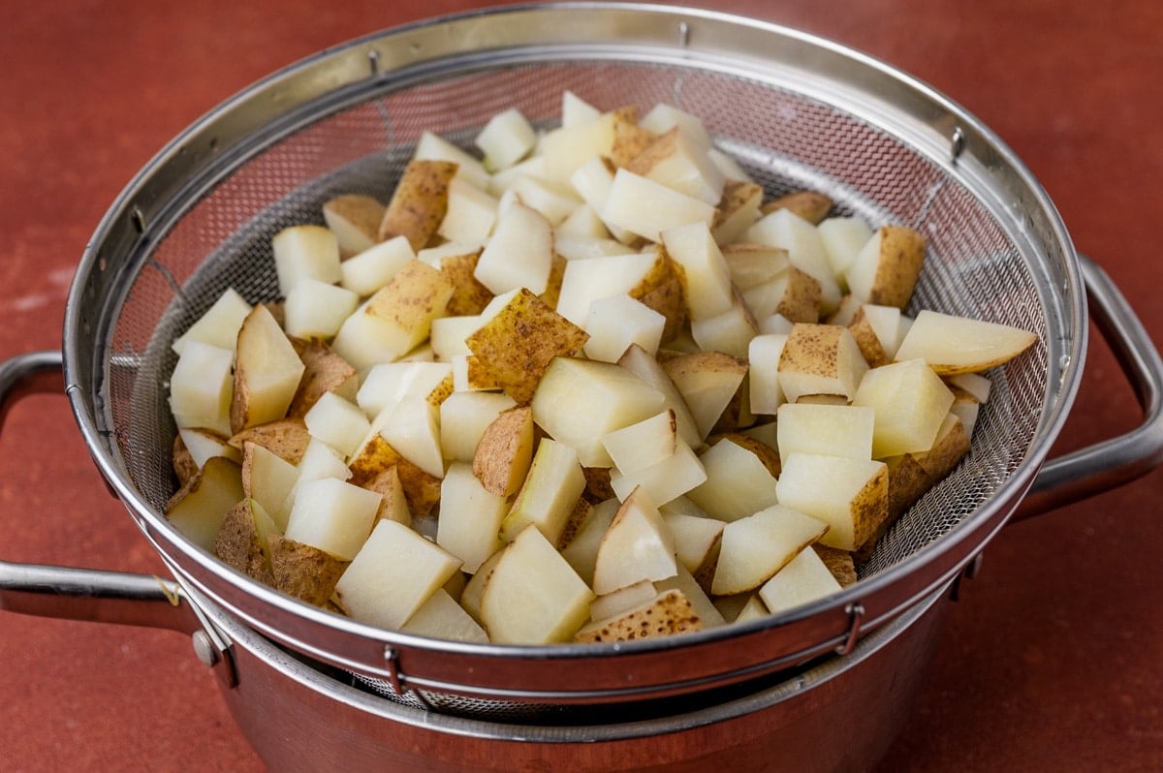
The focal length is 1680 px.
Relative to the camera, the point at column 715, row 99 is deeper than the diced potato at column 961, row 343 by 3.8 inches.
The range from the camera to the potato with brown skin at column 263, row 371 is 16.1 inches.
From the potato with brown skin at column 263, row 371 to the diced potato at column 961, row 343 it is 6.7 inches.
